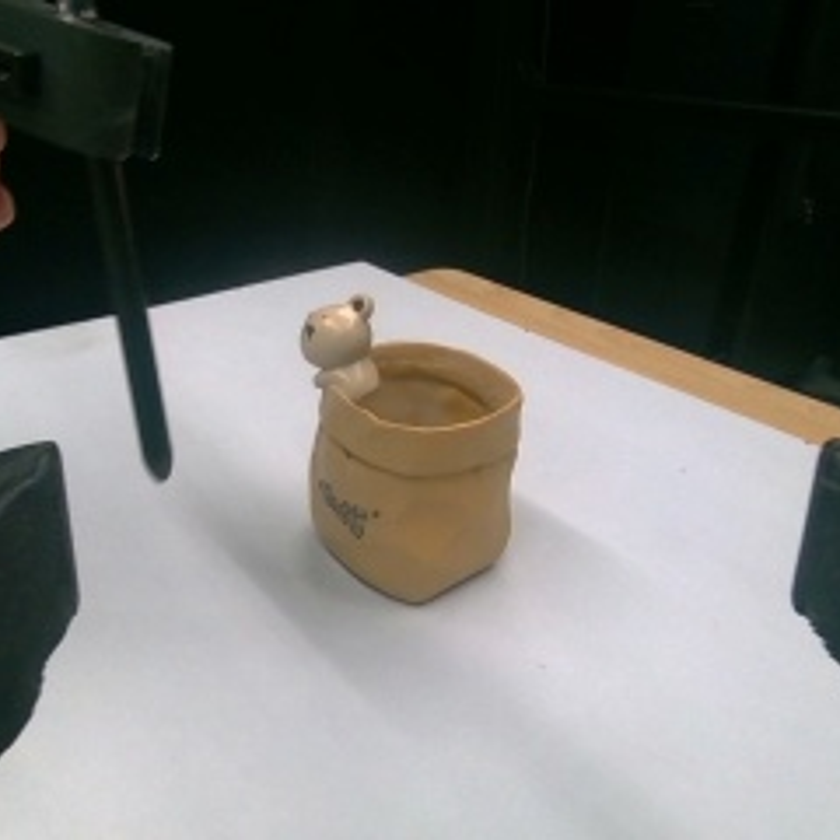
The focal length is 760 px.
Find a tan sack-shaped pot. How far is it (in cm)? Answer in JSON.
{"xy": [418, 442], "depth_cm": 25.7}
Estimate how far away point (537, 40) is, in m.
1.346
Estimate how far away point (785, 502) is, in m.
0.354
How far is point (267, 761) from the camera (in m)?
0.230
